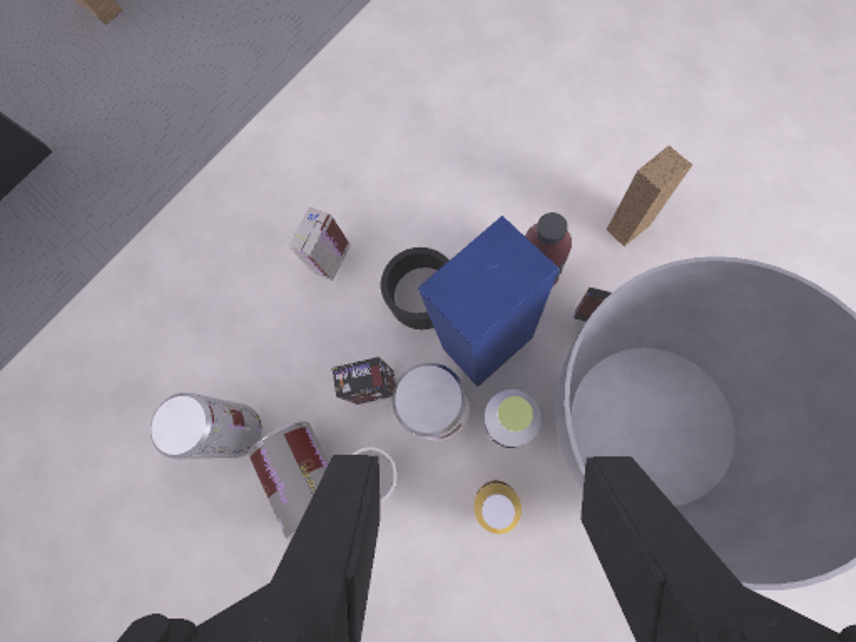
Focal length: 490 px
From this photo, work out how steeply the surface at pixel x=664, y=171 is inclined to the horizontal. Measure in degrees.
1
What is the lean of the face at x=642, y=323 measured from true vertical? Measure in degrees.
15
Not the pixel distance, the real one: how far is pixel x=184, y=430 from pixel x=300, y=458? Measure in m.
0.118
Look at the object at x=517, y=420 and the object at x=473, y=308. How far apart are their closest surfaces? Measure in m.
0.029
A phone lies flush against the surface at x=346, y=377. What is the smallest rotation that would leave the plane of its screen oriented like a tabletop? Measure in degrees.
0
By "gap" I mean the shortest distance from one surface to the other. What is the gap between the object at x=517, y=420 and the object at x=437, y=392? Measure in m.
0.020
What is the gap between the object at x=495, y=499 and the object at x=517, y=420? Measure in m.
0.037
